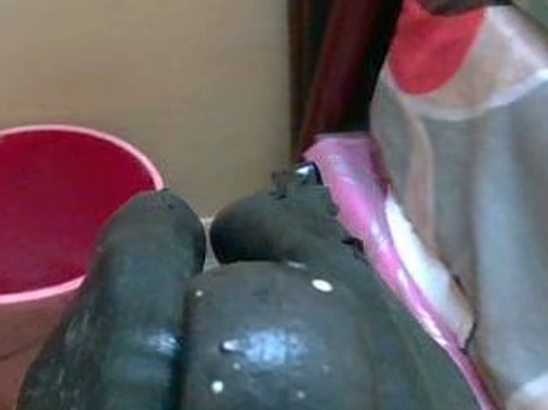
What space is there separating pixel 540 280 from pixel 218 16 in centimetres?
46.2

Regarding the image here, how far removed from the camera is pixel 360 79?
30.25 inches

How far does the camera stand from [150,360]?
63mm

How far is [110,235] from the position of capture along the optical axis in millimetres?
79

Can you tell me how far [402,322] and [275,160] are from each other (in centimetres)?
91.8

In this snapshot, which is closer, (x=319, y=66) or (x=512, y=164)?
(x=512, y=164)

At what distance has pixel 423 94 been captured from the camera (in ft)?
2.124

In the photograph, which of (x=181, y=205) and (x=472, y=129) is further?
(x=472, y=129)

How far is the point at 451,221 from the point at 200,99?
1.272 feet

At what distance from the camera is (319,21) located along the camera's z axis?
2.589ft

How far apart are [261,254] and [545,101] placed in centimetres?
48.5

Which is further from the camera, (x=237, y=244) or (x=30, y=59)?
(x=30, y=59)

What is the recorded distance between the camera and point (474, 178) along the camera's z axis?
583 millimetres

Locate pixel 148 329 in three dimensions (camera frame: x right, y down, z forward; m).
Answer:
(-0.011, 0.011, 0.064)

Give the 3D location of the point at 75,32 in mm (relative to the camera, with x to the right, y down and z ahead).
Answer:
(-222, -195, 780)

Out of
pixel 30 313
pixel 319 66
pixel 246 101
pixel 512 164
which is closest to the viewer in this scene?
pixel 512 164

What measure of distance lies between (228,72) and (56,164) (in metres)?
0.238

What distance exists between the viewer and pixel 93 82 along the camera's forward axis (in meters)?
0.830

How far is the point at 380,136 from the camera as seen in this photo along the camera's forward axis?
0.732 meters

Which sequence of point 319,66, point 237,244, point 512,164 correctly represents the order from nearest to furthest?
point 237,244
point 512,164
point 319,66

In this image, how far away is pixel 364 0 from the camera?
704 millimetres

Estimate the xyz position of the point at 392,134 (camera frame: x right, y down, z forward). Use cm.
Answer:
(11.2, -6.8, 70.5)

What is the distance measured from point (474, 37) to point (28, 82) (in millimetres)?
494
